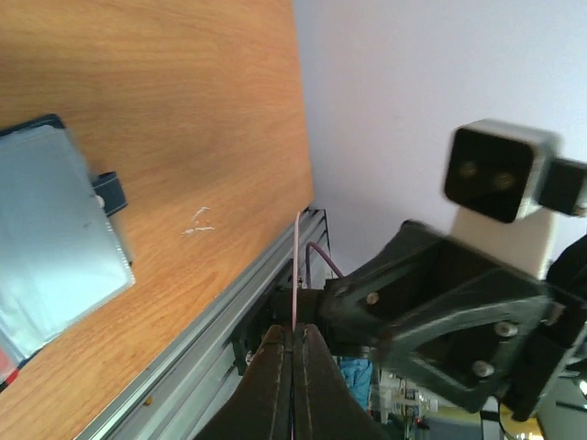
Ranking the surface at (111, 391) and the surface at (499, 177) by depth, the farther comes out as the surface at (111, 391).
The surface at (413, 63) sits 23 inches from the camera.
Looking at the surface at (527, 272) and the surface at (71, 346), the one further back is the surface at (71, 346).
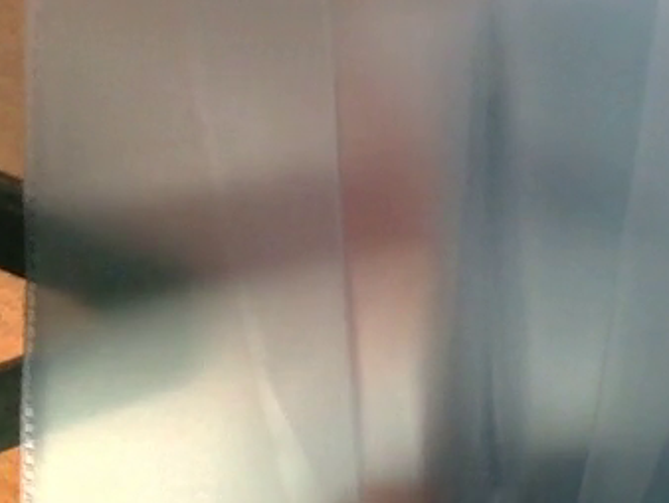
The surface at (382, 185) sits 4 inches from the camera.
